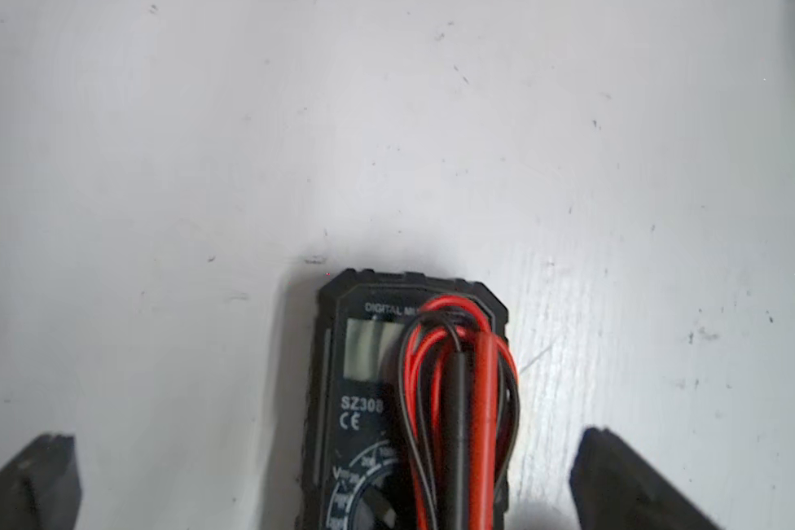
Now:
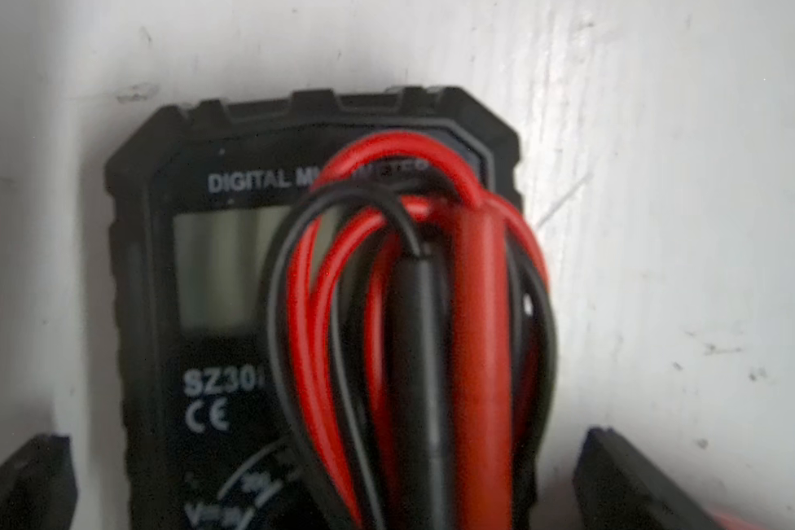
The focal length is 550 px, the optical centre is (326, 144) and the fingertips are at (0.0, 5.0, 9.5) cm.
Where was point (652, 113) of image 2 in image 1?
[586, 318]
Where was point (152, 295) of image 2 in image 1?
[334, 355]
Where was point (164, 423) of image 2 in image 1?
[330, 420]
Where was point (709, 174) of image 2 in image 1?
[619, 359]
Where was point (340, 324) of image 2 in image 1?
[421, 379]
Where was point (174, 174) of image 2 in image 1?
[351, 299]
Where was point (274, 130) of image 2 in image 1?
[397, 287]
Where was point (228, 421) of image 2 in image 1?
[359, 426]
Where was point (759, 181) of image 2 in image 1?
[647, 369]
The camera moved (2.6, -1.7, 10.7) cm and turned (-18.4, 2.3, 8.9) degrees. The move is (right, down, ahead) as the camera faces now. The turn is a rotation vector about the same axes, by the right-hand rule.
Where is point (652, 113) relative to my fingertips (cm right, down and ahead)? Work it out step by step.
Same point in image 1: (586, 318)
Lens distortion: small
With the camera's turn undone = (586, 318) rotated by (18.4, -2.3, -8.9) degrees = (560, 97)
Shift in x = 560 - 652 = -92 px
Pixels from centre = 560 - 326 = 234 px
Depth = (focal length * move right - pixels from centre * move ahead) / shift = (550 * 2.6 - 234 * 10.7) / (-92) = (1430 - 2503.8) / (-92) = -1073.8 / (-92) = 11.7 cm
Right of the camera = (x - centre x) * depth / focal length = (652 - 326) * 11.7 / 550 = 6.9 cm
Down from the camera = (y - centre y) * depth / focal length = (113 - 144) * 11.7 / 550 = -0.7 cm
From the fingertips = (right, down, depth) - fingertips = (6.9, -0.7, 11.7) - (0.0, 5.0, 9.5) = (6.9, -5.7, 2.2) cm
If I closed now, would that point be between the fingertips? no
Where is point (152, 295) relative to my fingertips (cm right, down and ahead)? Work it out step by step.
Same point in image 1: (334, 355)
Lens distortion: small
With the camera's turn undone = (334, 355) rotated by (18.4, -2.3, -8.9) degrees = (329, 168)
Shift in x = 329 - 152 = 177 px
Pixels from centre = 329 - 326 = 3 px
Depth = (focal length * move right - pixels from centre * move ahead) / shift = (550 * 2.6 - 3 * 10.7) / 177 = (1430 - 32.1) / 177 = 1397.9 / 177 = 7.9 cm
Right of the camera: about -2.5 cm
Down from the camera: about 2.0 cm
From the fingertips = (right, down, depth) - fingertips = (-2.5, 2.0, 7.9) - (0.0, 5.0, 9.5) = (-2.5, -3.0, -1.6) cm
If I closed now, would that point be between the fingertips? no
